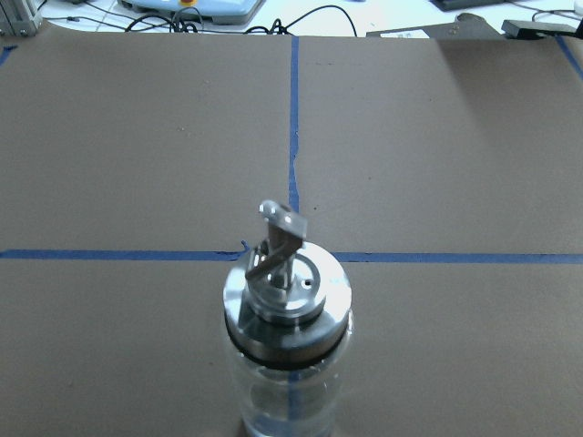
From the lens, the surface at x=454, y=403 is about 300 millimeters away.
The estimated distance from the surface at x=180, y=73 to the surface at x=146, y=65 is 53 millimeters.
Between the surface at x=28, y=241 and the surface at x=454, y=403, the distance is 380 millimeters.
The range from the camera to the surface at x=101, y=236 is 387 millimeters.
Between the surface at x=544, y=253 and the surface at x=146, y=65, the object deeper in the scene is the surface at x=146, y=65.
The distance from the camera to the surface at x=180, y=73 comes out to 562 millimeters.
